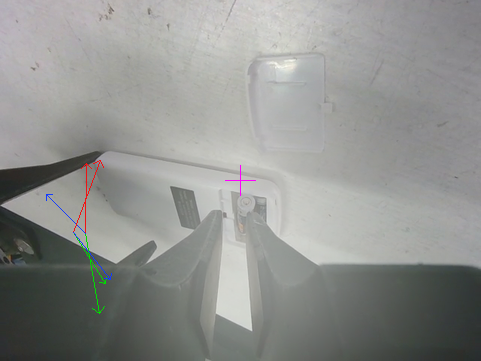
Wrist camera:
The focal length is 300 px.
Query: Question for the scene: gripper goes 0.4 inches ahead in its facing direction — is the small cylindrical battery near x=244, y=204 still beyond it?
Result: yes
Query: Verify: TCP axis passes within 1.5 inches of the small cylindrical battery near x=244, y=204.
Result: yes
